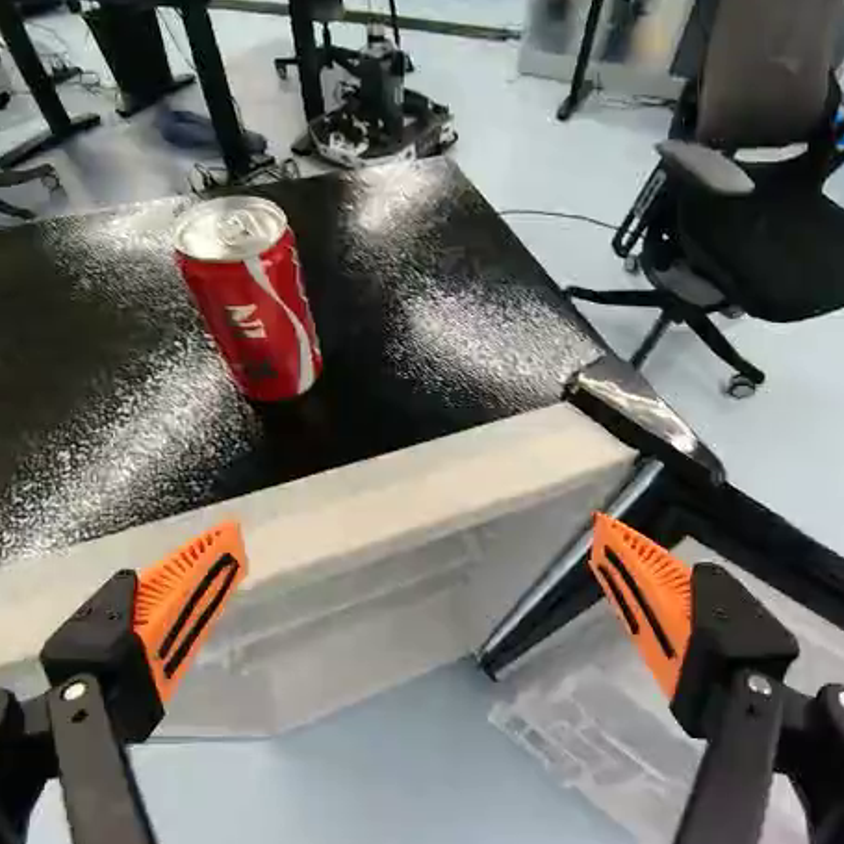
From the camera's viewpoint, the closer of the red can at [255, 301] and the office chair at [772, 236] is the red can.
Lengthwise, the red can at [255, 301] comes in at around 0.115 m.
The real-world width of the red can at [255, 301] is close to 0.056 m.
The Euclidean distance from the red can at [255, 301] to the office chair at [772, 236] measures 1.293 m.
